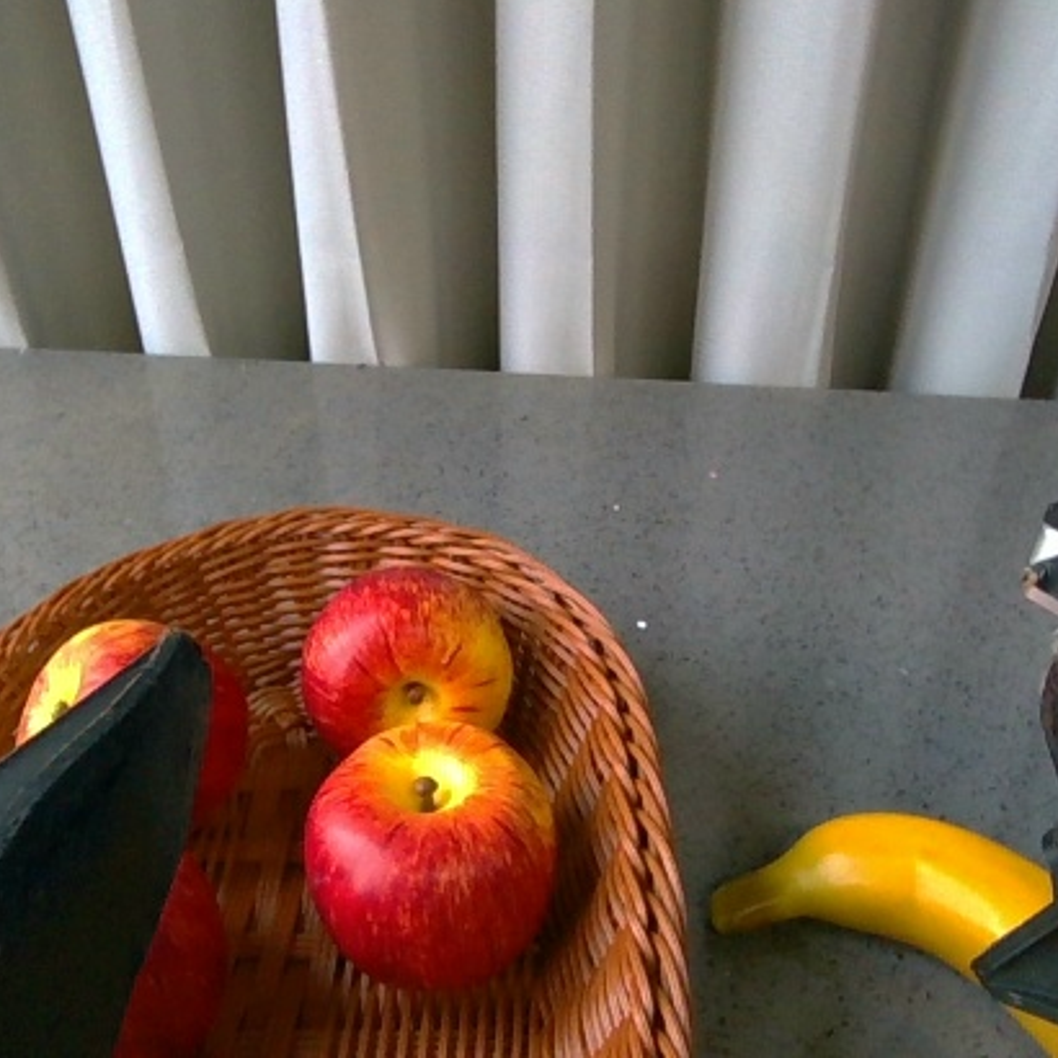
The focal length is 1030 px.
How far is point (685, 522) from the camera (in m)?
0.552
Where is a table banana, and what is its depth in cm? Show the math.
Pixel: (912, 878)
Endpoints: (875, 933), (896, 814)
Size in pixels = √((896 - 875)² + (933 - 814)²) = 121 px
Real size ≈ 3.9 cm
Depth = focal length · real size / size in pixels = 1030 · 3.9 / 121 = 33.2 cm
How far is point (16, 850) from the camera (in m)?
0.069
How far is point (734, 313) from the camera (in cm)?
66.1
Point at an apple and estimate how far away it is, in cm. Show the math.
Pixel: (429, 827)
Endpoints: (430, 723), (430, 989)
Size in pixels = 989 - 723 = 266 px
Real size ≈ 7.2 cm
Depth = focal length · real size / size in pixels = 1030 · 7.2 / 266 = 27.9 cm
